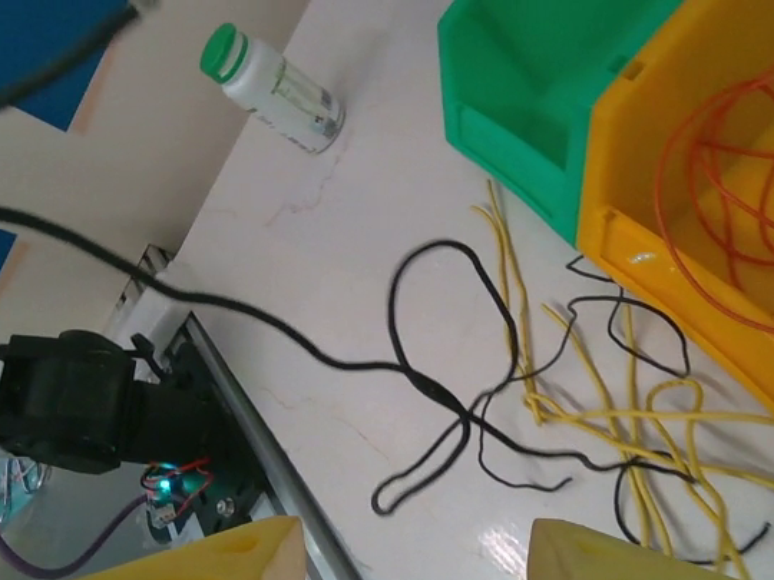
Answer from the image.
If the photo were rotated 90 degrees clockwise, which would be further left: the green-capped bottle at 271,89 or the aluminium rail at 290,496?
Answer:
the aluminium rail
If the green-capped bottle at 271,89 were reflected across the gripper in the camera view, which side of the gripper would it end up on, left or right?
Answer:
right
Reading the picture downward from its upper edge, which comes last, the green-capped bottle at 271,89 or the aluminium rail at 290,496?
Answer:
the aluminium rail
